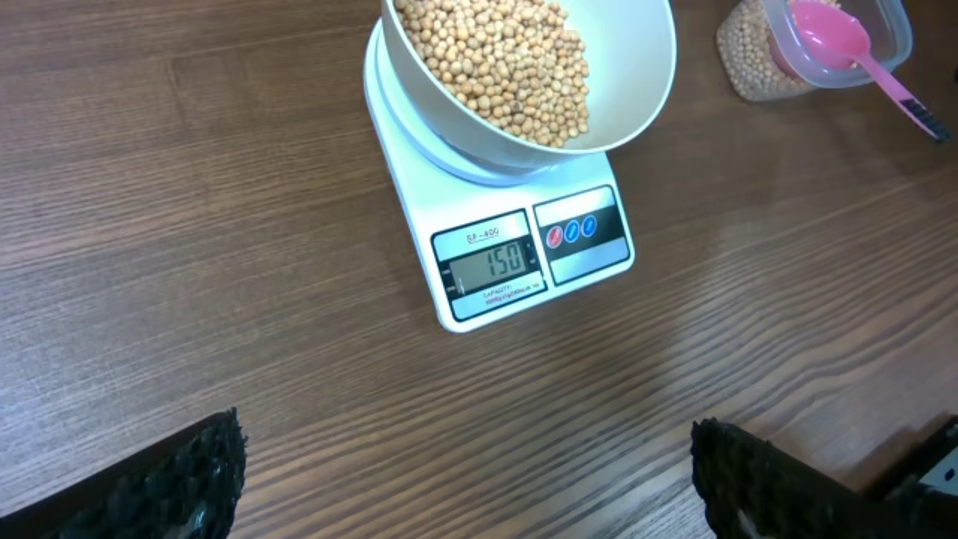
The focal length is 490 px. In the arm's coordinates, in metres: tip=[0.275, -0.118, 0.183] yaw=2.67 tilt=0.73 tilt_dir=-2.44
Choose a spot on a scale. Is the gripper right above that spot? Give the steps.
Scale: at (520, 231)
Spot straight below the gripper: (365, 397)
Error right in the picture ≈ 0.089 m
Error up in the picture ≈ 0.104 m
Picture right, in the arm's axes = (cos(yaw), sin(yaw)) = (cos(2.67), sin(2.67)) = (-0.891, 0.454)
Picture up, in the arm's axes = (-sin(yaw), cos(yaw)) = (-0.454, -0.891)
Move = error right * picture right + error up * picture up = 0.089 * (-0.891, 0.454) + 0.104 * (-0.454, -0.891) = (-0.127, -0.052) m
New position = tip + move = (0.275, -0.118) + (-0.127, -0.052) = (0.148, -0.170) m
Length of the move = sqrt((-0.127)^2 + (-0.052)^2) = 0.137 m
Lined up (within 0.02 m)? 0.137 >= 0.02, so no
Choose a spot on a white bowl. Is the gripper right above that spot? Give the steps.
White bowl: at (626, 29)
Spot straight below the gripper: (365, 397)
Error right in the picture ≈ 0.136 m
Error up in the picture ≈ 0.221 m
Picture right, in the arm's axes = (cos(yaw), sin(yaw)) = (cos(2.67), sin(2.67)) = (-0.891, 0.454)
Picture up, in the arm's axes = (-sin(yaw), cos(yaw)) = (-0.454, -0.891)
Move = error right * picture right + error up * picture up = 0.136 * (-0.891, 0.454) + 0.221 * (-0.454, -0.891) = (-0.222, -0.135) m
New position = tip + move = (0.275, -0.118) + (-0.222, -0.135) = (0.053, -0.253) m
Length of the move = sqrt((-0.222)^2 + (-0.135)^2) = 0.260 m
Lined up (within 0.02 m)? 0.260 >= 0.02, so no
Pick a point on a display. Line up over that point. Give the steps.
Display: at (497, 262)
Spot straight below the gripper: (365, 397)
Error right in the picture ≈ 0.074 m
Error up in the picture ≈ 0.082 m
Picture right, in the arm's axes = (cos(yaw), sin(yaw)) = (cos(2.67), sin(2.67)) = (-0.891, 0.454)
Picture up, in the arm's axes = (-sin(yaw), cos(yaw)) = (-0.454, -0.891)
Move = error right * picture right + error up * picture up = 0.074 * (-0.891, 0.454) + 0.082 * (-0.454, -0.891) = (-0.103, -0.039) m
New position = tip + move = (0.275, -0.118) + (-0.103, -0.039) = (0.172, -0.157) m
Length of the move = sqrt((-0.103)^2 + (-0.039)^2) = 0.110 m
Already lined up (within 0.02 m)? 0.110 >= 0.02, so no
